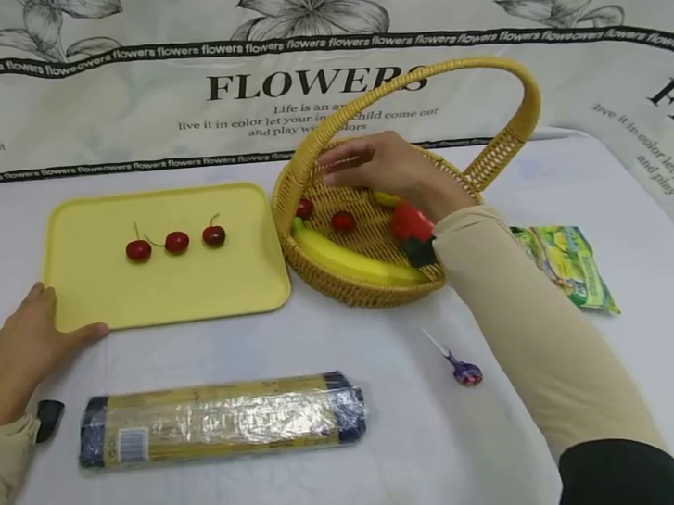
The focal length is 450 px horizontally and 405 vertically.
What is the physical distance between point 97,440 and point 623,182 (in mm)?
813

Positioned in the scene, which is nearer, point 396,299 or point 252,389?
point 252,389

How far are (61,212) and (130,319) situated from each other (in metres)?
0.202

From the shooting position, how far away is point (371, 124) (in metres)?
0.694

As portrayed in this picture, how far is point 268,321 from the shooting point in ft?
1.754

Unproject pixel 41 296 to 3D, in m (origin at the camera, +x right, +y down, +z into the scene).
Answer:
(-0.332, 0.059, 0.453)

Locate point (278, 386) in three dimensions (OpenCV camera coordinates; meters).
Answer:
(-0.062, 0.154, 0.476)

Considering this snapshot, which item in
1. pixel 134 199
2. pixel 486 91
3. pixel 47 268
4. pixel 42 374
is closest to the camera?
pixel 42 374

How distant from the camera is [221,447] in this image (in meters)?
0.433

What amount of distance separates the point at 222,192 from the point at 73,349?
0.965 feet

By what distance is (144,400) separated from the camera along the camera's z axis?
1.452 feet

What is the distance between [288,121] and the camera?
2.120 ft

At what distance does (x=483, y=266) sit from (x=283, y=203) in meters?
0.200

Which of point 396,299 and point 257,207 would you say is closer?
point 396,299

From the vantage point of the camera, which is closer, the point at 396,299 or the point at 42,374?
the point at 42,374

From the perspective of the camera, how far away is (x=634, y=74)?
2.390ft

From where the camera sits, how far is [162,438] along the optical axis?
42.1 cm

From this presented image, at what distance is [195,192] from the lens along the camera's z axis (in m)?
0.595

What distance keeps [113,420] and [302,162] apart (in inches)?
13.26

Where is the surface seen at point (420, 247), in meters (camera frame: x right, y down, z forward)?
(0.084, -0.007, 0.507)

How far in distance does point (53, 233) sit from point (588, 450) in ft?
1.900

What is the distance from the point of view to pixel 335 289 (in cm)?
53.1

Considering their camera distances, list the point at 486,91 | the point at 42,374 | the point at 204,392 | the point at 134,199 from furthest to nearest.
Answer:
the point at 486,91
the point at 134,199
the point at 204,392
the point at 42,374
